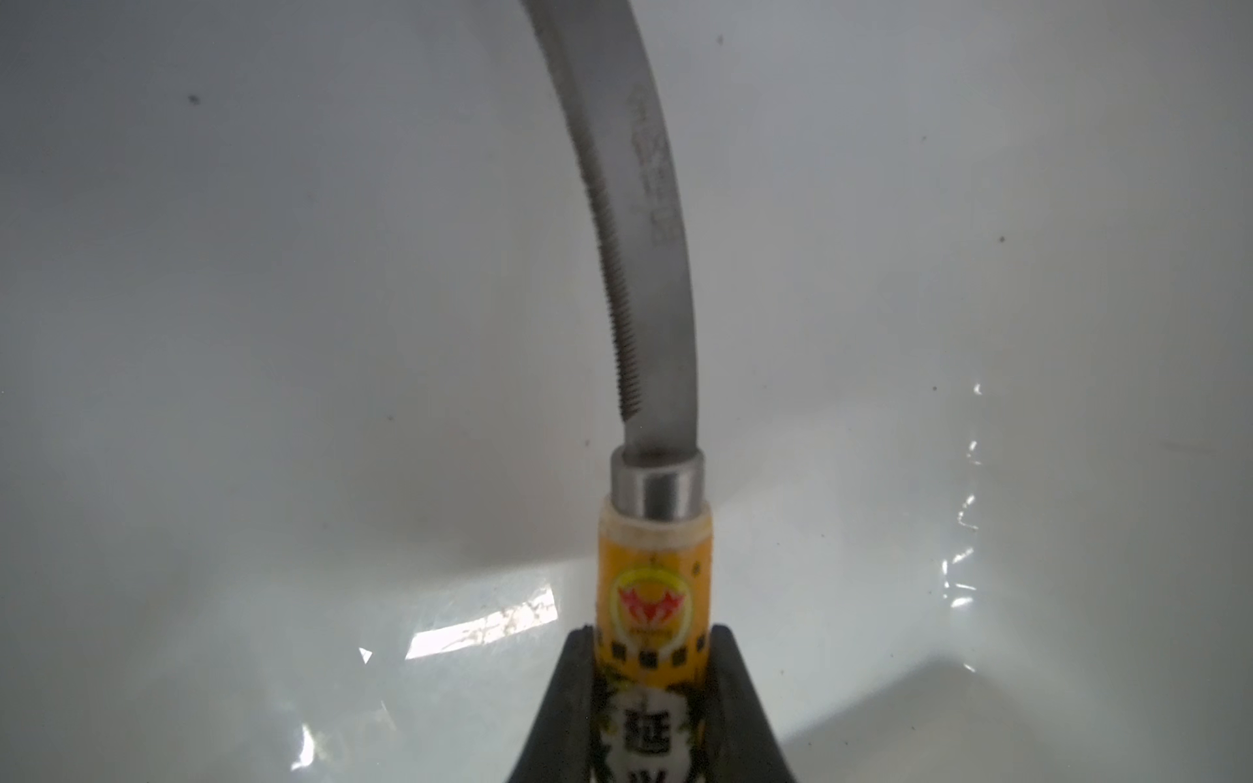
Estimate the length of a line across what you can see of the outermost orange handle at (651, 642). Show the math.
Real size ≈ 1.7 cm
Edges: (596, 641), (707, 645)
Size in the image = √((707 - 596)² + (645 - 641)²) = 111 px
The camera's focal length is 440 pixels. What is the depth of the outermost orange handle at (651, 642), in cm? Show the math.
Distance = focal length × real size / size in the image = 440 × 1.7 / 111 = 6.7 cm
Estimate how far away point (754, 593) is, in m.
0.132
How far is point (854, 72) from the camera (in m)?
0.104
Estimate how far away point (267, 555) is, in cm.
9.2
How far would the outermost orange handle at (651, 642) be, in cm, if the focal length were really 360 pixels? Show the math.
Distance = focal length × real size / size in the image = 360 × 1.7 / 111 = 5.5 cm
